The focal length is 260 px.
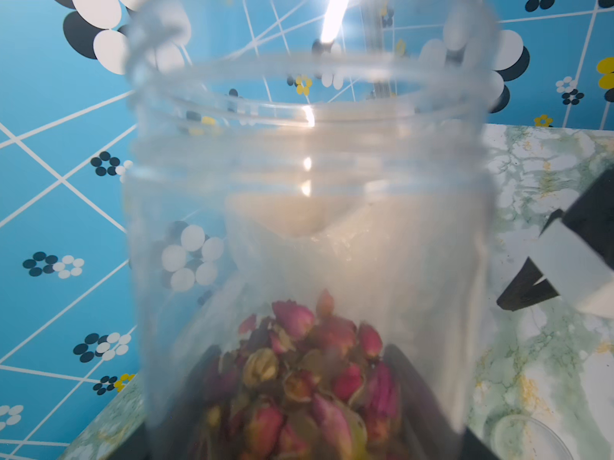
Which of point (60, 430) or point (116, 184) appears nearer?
point (116, 184)

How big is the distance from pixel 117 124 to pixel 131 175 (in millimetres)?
84

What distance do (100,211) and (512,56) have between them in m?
0.87

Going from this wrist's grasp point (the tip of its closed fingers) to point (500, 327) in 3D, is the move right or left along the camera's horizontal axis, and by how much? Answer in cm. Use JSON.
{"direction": "right", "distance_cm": 26.7}

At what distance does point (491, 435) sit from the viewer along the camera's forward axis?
31.0 centimetres

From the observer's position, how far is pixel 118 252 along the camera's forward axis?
18.11 inches

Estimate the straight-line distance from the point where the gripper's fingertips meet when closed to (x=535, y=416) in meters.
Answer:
0.36

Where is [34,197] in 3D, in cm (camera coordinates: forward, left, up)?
(36.0, 39.8, 4.5)

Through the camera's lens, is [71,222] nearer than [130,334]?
Yes

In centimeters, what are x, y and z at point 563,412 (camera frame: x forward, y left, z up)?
(30.3, -28.0, -18.8)

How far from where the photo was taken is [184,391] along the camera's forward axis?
78mm

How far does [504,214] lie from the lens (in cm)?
47.3

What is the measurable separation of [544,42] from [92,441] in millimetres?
1106

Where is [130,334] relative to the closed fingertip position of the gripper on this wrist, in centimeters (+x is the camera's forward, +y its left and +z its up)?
(42.2, 35.4, -15.2)

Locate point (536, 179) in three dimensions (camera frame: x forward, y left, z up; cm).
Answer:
(49.4, -42.8, 9.0)

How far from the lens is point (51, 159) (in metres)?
0.36

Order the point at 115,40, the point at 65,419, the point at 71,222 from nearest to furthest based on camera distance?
1. the point at 115,40
2. the point at 71,222
3. the point at 65,419

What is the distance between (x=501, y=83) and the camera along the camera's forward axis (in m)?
0.60

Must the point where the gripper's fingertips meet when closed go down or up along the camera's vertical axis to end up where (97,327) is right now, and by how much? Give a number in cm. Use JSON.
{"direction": "down", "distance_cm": 12.3}

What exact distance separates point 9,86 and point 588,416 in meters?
0.77

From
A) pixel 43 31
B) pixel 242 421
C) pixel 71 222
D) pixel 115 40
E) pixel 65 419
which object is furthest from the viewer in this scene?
pixel 65 419

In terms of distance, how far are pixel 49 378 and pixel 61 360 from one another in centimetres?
3.2

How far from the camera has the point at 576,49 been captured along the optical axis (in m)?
0.49

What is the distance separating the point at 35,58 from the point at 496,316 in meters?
0.71

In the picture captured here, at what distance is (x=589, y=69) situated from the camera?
1.649 feet

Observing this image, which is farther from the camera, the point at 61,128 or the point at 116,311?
the point at 116,311

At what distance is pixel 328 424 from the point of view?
6.4 centimetres
